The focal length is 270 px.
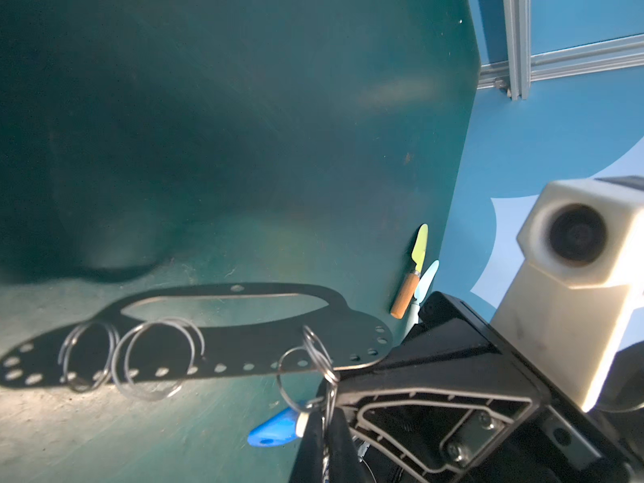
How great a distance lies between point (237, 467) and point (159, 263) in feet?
0.66

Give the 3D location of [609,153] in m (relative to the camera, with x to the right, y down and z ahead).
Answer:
(0.554, -0.155, 0.532)

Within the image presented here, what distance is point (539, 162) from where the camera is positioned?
0.59 metres

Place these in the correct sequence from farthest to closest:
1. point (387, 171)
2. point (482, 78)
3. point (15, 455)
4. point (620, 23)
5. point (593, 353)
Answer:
point (482, 78), point (620, 23), point (387, 171), point (15, 455), point (593, 353)

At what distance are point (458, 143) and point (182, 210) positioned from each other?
0.60 metres

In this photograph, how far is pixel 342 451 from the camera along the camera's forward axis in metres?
0.07

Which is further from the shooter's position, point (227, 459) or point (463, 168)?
point (463, 168)

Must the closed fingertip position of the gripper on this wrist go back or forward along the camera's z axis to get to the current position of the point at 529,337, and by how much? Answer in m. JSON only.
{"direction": "forward", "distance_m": 0.021}

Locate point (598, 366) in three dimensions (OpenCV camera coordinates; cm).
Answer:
(9.4, 4.0, 8.8)

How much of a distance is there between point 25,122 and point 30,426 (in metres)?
0.13

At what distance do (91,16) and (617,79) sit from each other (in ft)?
2.62

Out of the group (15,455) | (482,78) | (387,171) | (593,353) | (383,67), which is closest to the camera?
(593,353)

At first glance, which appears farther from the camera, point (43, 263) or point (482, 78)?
point (482, 78)

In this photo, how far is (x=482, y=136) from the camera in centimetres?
64.5

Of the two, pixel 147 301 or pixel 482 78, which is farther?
pixel 482 78

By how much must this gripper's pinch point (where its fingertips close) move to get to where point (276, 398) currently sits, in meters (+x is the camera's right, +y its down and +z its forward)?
(-0.047, 0.093, 0.178)

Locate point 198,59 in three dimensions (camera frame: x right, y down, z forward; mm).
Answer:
(-72, -98, 169)

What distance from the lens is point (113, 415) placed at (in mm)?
155

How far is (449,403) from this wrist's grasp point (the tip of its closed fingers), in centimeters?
5.0

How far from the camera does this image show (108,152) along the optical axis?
0.14 m

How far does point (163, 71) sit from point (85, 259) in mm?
101

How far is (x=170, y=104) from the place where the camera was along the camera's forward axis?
16.0 centimetres

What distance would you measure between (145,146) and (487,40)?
660 mm

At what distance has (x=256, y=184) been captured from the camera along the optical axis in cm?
21.2

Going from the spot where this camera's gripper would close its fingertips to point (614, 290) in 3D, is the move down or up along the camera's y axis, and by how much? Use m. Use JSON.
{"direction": "up", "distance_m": 0.044}

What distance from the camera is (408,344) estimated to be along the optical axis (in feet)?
0.37

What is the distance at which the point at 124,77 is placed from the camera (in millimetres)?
143
